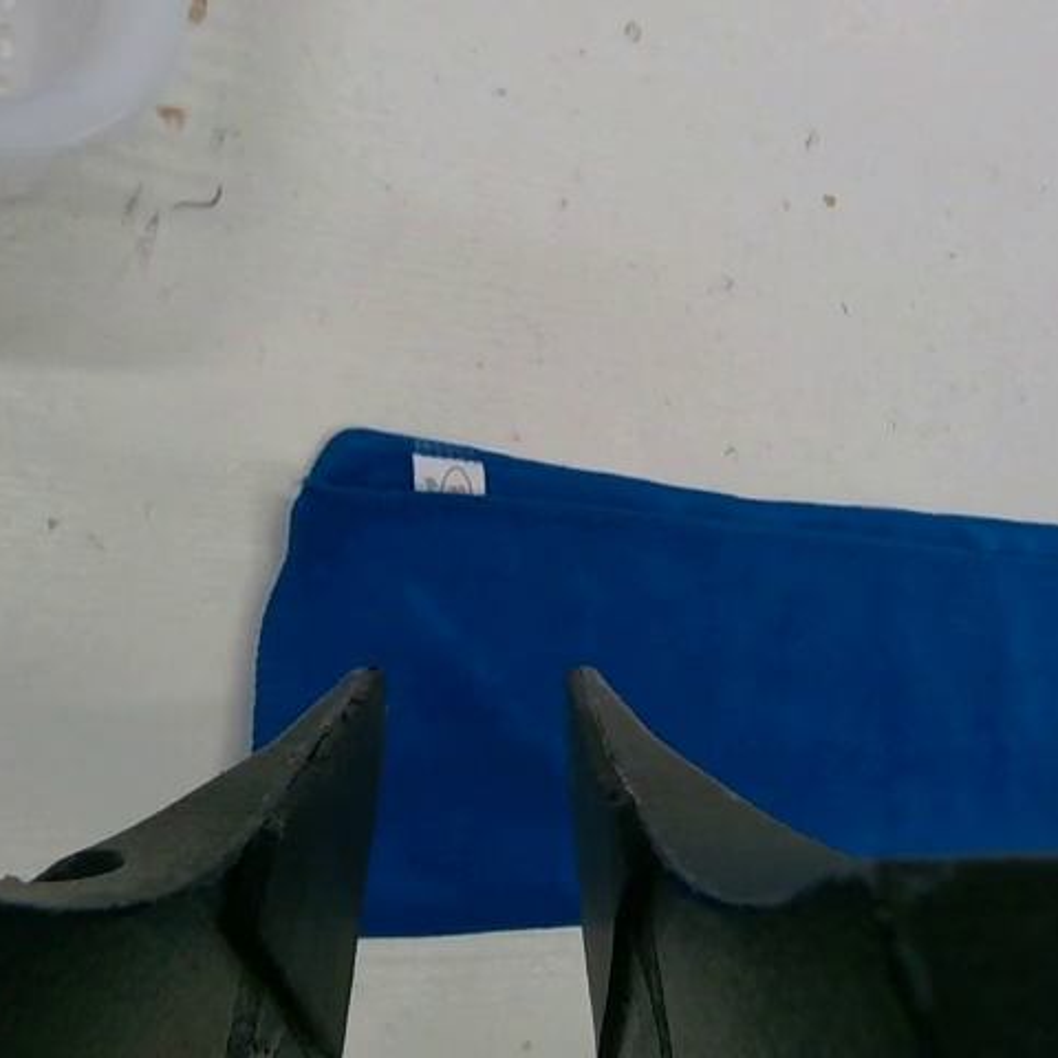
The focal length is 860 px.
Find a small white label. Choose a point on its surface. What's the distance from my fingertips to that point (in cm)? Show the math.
Where the fingertips would meet: at (475, 678), depth ≈ 14.8 cm
Small white label: at (448, 472), depth ≈ 28.9 cm
Forward = object depth - fingertip depth = 28.9 - 14.8 = 14.1 cm
Right of the fingertips ≈ -1.7 cm
Down from the fingertips ≈ -4.6 cm
Distance = √(forward² + right² + down²) = √(14.1² + (-1.7)² + (-4.6)²) = 14.9 cm
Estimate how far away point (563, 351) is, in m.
0.311
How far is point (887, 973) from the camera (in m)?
0.033
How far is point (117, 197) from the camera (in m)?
0.259
